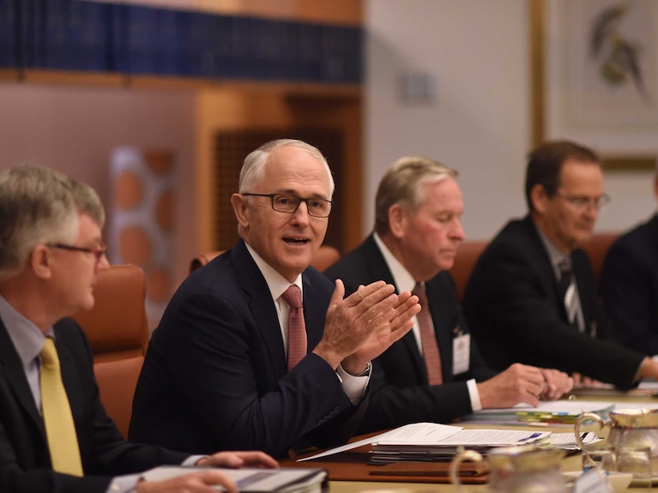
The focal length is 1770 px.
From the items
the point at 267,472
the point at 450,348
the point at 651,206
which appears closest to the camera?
the point at 267,472

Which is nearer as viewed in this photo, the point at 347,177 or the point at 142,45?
the point at 142,45

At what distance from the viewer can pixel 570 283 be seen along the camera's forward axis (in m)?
6.40

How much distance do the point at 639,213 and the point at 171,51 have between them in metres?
3.04

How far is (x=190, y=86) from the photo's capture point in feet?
36.9

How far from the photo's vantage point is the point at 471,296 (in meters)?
6.45

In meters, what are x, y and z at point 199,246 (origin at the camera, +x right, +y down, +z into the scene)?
(-1.06, 0.00, 14.54)

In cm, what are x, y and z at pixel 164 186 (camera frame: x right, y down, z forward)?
(-135, -49, 1456)

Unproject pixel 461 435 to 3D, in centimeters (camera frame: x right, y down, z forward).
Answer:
(30, 42, 396)

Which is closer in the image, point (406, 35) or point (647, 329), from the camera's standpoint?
point (647, 329)

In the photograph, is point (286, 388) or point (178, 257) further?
point (178, 257)

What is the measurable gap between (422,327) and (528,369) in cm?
58

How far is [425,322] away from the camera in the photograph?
5437mm

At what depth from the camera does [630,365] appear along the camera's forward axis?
567cm

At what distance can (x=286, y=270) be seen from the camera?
165 inches

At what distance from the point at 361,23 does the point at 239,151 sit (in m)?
1.72

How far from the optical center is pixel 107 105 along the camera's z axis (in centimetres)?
1394

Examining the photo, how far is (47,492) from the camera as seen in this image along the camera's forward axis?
10.0 feet

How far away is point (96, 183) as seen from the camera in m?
13.9

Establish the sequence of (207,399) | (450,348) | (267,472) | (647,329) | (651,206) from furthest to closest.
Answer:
(651,206)
(647,329)
(450,348)
(207,399)
(267,472)

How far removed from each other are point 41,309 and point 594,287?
380 centimetres

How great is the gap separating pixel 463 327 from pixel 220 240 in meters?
8.36

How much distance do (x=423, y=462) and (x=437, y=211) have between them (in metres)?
2.02
